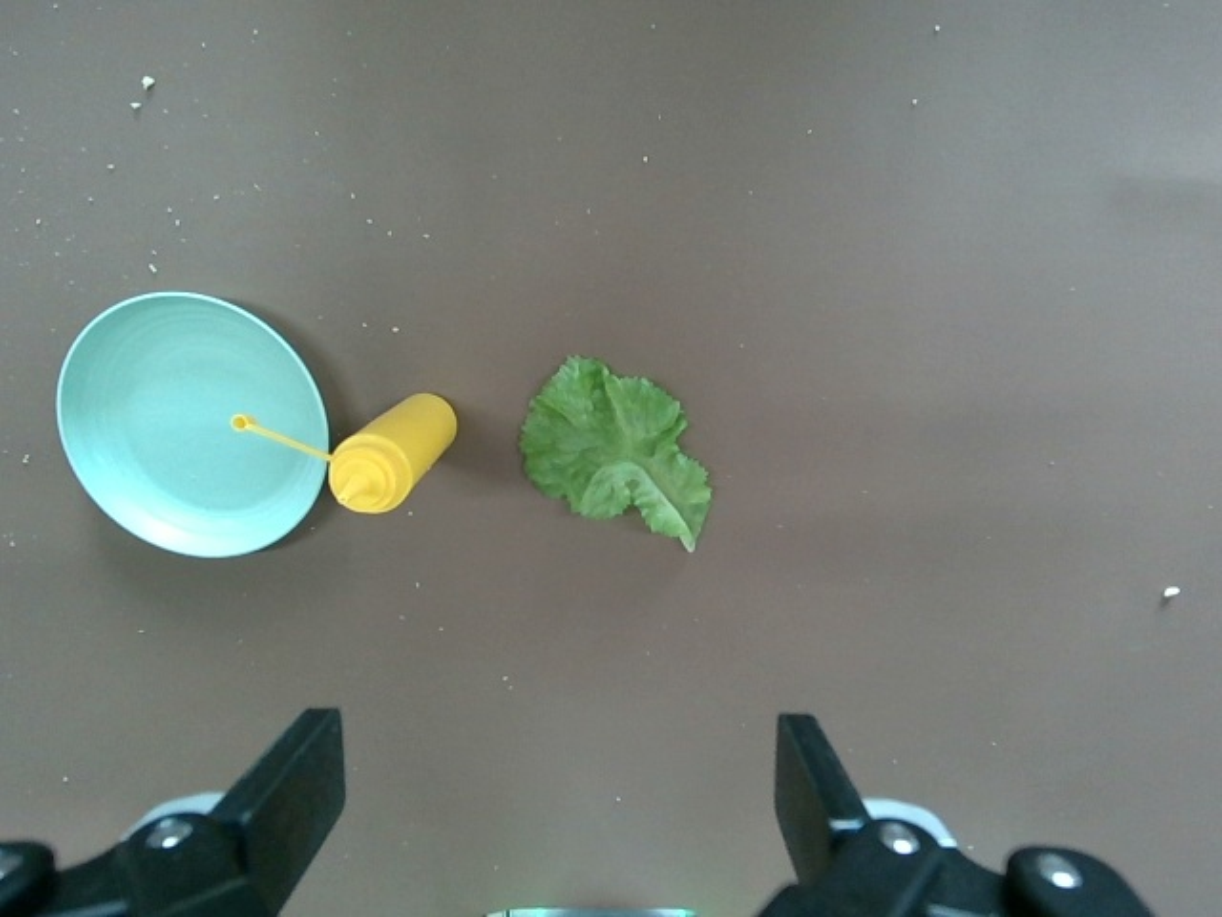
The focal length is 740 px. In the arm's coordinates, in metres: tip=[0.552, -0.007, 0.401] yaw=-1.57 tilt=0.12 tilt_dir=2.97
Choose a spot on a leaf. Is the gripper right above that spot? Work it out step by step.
Leaf: at (617, 449)
Going straight down, the gripper lands at: (606, 419)
Error right in the image ≈ 0.008 m
Error up in the image ≈ -0.023 m
Image right, in the arm's axes = (cos(yaw), sin(yaw)) = (cos(-1.57), sin(-1.57)) = (0.001, -1.000)
Image up, in the arm's axes = (-sin(yaw), cos(yaw)) = (1.000, 0.001)
Move = error right * image right + error up * image up = 0.008 * (0.001, -1.000) + (-0.023) * (1.000, 0.001) = (-0.023, -0.008) m
Goal = tip + move = (0.552, -0.007) + (-0.023, -0.008) = (0.529, -0.015) m
Length of the move = sqrt((-0.023)^2 + (-0.008)^2) = 0.024 m
Lined up (within 0.02 m)? 0.024 >= 0.02, so no
